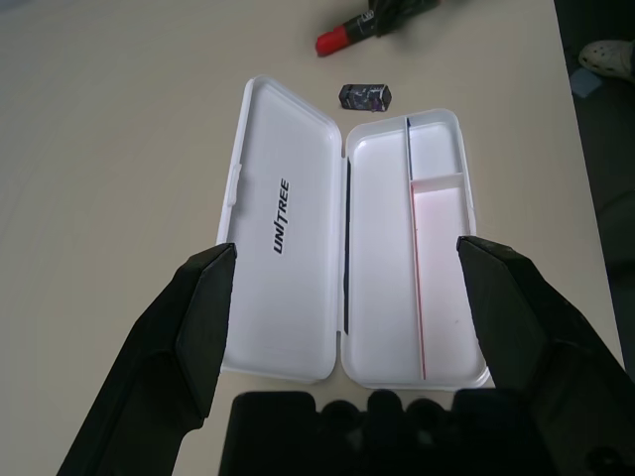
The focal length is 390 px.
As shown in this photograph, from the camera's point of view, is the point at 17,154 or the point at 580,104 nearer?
the point at 17,154

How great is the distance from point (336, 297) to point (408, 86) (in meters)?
0.192

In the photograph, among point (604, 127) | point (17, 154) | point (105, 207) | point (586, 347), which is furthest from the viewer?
point (604, 127)

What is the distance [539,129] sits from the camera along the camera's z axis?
0.270 m

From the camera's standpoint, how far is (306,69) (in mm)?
379

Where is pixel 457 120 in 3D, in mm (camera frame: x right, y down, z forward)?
(105, -90, 294)

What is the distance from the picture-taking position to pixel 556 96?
0.277 m

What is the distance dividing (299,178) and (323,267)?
6.5cm

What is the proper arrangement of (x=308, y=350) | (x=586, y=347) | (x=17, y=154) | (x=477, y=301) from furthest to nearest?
(x=17, y=154) > (x=308, y=350) > (x=477, y=301) > (x=586, y=347)

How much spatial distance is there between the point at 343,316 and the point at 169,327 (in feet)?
0.580

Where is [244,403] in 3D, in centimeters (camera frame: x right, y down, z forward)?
(-1.2, 2.7, 6.6)

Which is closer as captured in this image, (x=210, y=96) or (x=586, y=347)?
(x=586, y=347)

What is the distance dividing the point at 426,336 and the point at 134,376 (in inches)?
7.64

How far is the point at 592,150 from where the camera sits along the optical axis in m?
1.005

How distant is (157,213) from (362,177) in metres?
0.191

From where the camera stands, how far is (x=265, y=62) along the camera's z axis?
0.403 metres

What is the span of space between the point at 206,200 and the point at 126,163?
128 mm

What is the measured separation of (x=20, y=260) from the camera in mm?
395

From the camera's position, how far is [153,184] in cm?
37.7

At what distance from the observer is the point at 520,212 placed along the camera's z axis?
250 millimetres

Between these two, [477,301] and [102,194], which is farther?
[102,194]

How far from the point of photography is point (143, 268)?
334 millimetres

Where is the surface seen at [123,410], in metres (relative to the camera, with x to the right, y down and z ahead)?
(-0.034, 0.029, 0.067)
